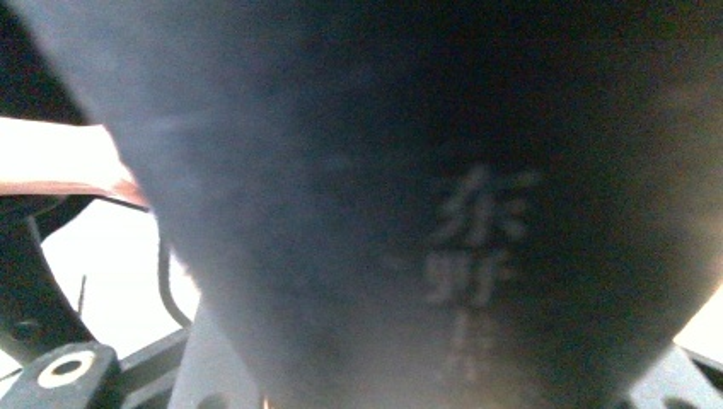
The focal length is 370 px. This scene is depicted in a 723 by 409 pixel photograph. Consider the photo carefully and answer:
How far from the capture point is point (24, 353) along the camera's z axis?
1.123 ft

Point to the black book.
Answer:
(410, 188)

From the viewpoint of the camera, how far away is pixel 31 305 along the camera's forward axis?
33.9 cm

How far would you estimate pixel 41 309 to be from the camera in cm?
34.6

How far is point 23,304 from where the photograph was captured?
33.3cm

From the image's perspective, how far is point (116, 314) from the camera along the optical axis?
132.1 cm

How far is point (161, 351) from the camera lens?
6.2 centimetres
